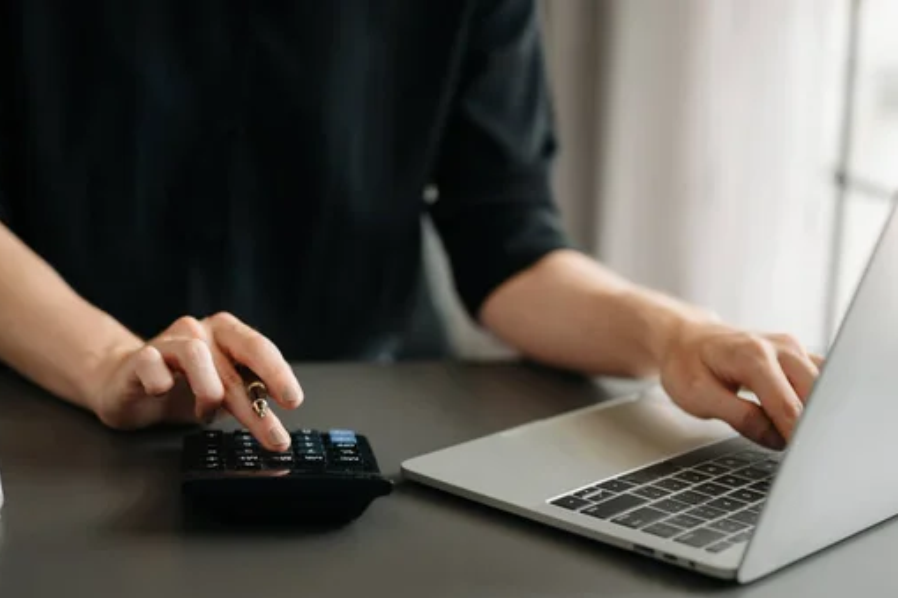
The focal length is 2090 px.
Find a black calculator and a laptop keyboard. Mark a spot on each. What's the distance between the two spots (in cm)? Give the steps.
Black calculator: at (281, 477), depth ≈ 131.8 cm
Laptop keyboard: at (687, 496), depth ≈ 137.1 cm
Offset across the image ≈ 26.4 cm
Depth offset = 137.1 - 131.8 = 5.3 cm
Distance = √(offset across the image² + depth offset²) = √(26.4² + 5.3²) = 26.9 cm
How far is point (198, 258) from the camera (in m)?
1.963
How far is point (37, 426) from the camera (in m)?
1.545
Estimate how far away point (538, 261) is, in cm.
189.4
